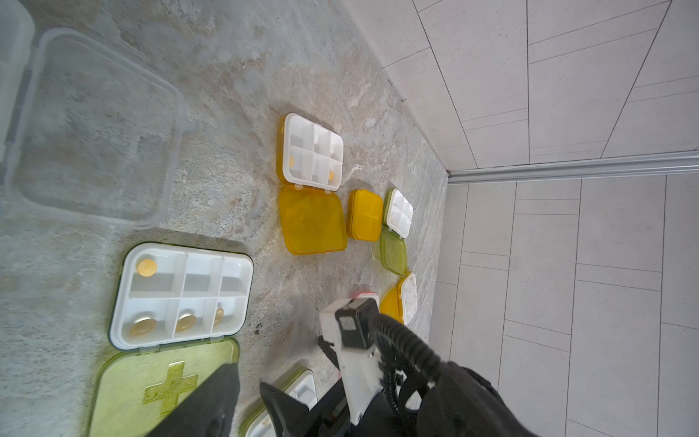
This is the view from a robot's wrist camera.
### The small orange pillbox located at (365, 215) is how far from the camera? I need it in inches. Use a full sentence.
Relative to the camera, the small orange pillbox located at (365, 215) sits at a depth of 14.3 inches.

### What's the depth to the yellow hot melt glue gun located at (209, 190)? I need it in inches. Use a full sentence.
This image doesn't seem to have a yellow hot melt glue gun in it.

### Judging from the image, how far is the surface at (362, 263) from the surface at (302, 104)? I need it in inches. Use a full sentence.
A straight line from the surface at (362, 263) to the surface at (302, 104) would be 9.0 inches long.

